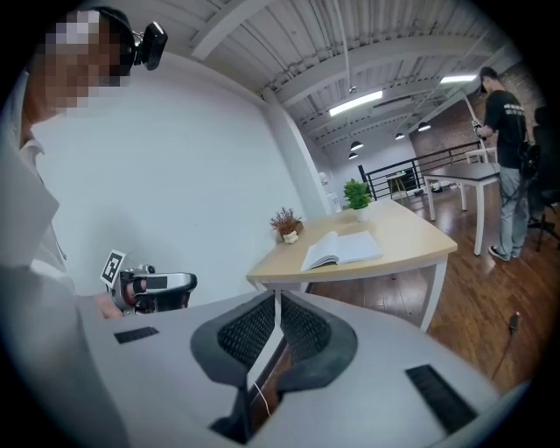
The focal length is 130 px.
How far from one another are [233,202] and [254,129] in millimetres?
1060

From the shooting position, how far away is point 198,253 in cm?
58.1

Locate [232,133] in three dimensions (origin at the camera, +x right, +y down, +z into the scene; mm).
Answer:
(-406, -807, 987)

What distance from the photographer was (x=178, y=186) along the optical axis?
1.838 feet

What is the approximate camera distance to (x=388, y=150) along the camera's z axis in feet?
11.775

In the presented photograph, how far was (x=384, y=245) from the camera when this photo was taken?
0.466m

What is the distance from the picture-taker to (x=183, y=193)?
0.576m

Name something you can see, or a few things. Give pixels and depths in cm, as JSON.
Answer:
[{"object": "book", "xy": [342, 248], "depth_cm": 59.0}]

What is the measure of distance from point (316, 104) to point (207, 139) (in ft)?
10.302

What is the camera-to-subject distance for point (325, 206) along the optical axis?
76.29 inches

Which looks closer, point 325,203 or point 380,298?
point 380,298

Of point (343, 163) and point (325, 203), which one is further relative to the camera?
point (343, 163)

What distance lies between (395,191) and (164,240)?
4160mm

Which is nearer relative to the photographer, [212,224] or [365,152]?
[212,224]

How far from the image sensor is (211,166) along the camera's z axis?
753 millimetres

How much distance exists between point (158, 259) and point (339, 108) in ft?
10.631

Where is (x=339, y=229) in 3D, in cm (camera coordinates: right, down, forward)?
(41.5, 2.9, 84.9)

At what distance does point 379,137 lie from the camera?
11.857 ft
